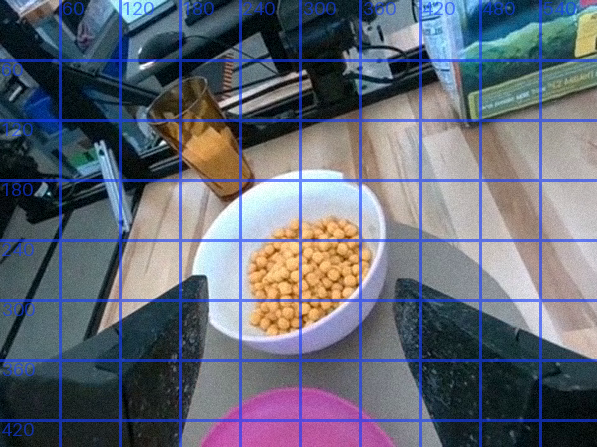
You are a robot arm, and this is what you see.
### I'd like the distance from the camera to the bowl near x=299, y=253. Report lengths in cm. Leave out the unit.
40.2

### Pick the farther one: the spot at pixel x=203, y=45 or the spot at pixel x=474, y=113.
spot at pixel x=203, y=45

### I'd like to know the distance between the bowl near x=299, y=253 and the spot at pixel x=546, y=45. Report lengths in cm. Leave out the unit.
33.1

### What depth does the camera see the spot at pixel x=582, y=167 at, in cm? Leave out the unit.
41.7

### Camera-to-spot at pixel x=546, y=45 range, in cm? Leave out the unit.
43.2

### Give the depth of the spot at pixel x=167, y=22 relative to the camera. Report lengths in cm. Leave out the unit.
105.9

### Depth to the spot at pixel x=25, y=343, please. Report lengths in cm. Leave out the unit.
196.4

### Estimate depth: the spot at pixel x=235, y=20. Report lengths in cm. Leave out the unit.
90.4

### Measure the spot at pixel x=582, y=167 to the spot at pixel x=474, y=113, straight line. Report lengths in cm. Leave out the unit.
12.6

